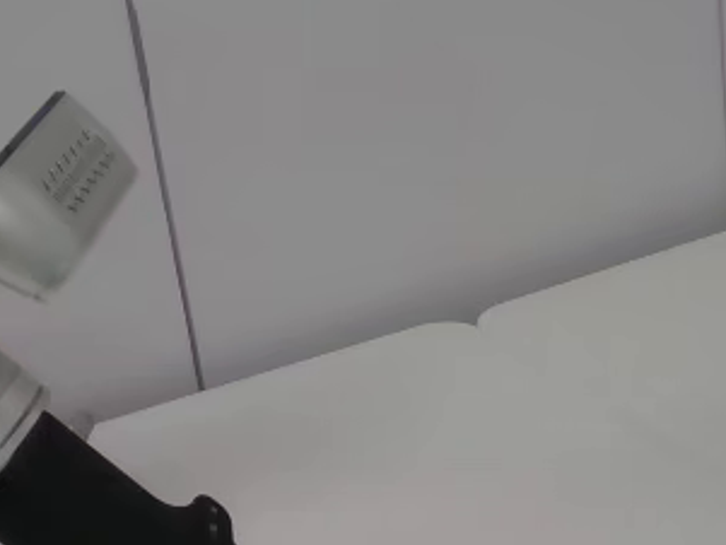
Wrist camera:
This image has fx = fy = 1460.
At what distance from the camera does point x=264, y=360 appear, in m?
0.857 m

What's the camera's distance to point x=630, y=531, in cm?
64.3 cm

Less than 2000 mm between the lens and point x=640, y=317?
yes

